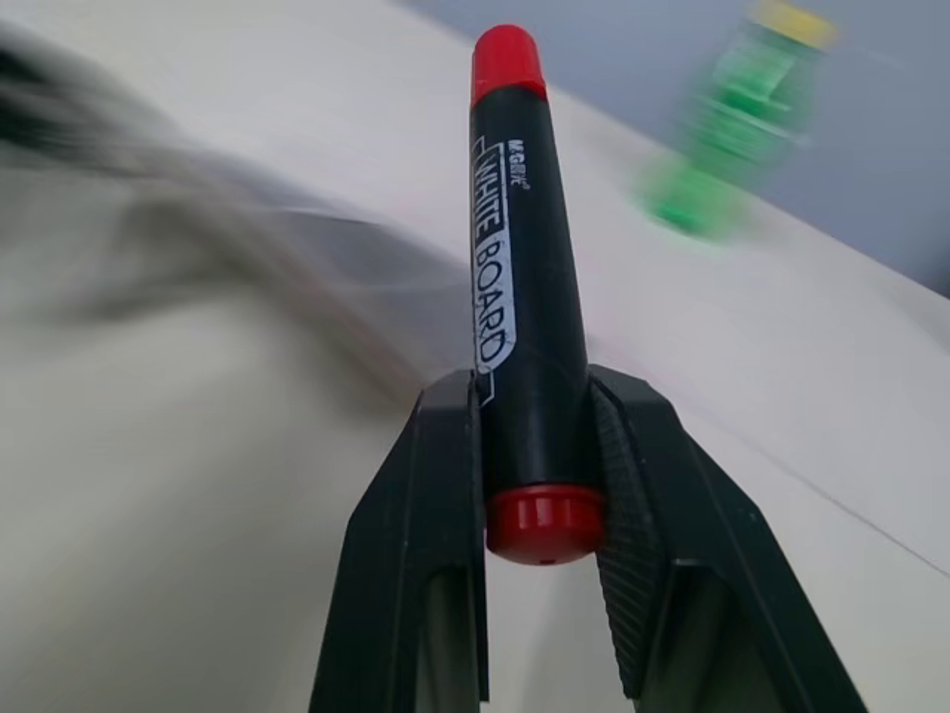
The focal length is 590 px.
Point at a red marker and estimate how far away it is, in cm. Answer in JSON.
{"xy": [520, 321], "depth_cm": 9.2}
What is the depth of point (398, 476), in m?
0.069
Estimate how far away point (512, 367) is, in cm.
8.8
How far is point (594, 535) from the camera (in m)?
0.075
